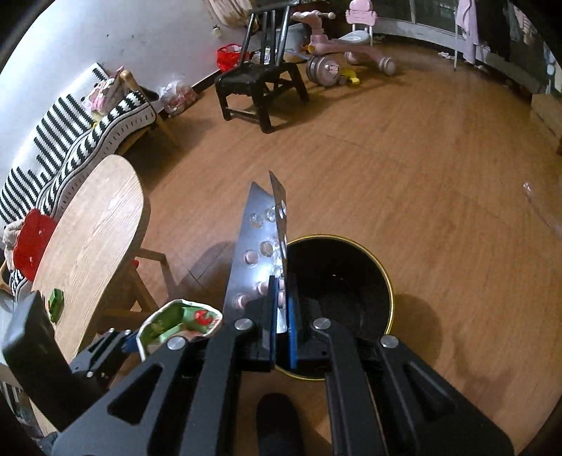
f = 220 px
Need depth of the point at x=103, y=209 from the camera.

30.2 cm

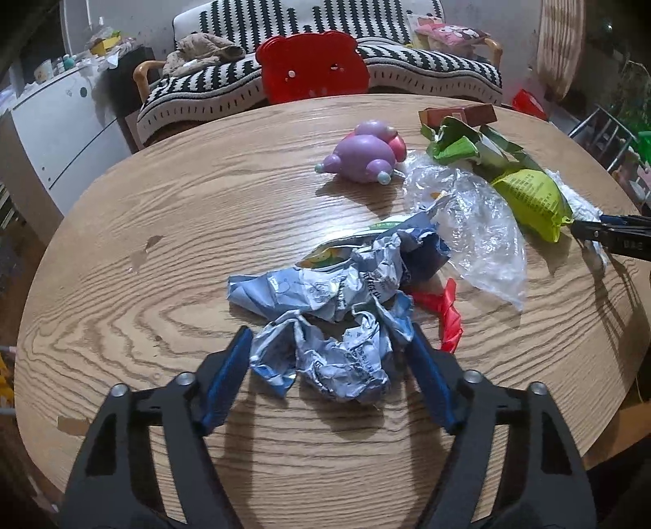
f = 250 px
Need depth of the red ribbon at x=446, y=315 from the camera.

11.9 cm

